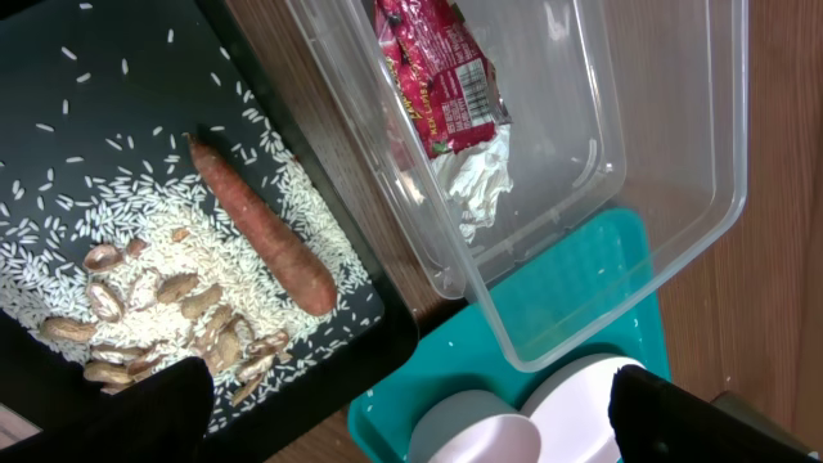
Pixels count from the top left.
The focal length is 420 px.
end effector advance needed to reach the teal tray seen at (455, 364)	19.9 centimetres.
fingertip-to-black tray seen at (46, 392) displacement	Left by 20.0 centimetres / down by 10.6 centimetres / forward by 9.4 centimetres.
the carrot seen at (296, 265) distance along gripper axis	14.0 centimetres.
the teal tray seen at (455, 364) L/R of the jaws	Right.
the carrot side relative to gripper (left/right)	Left.
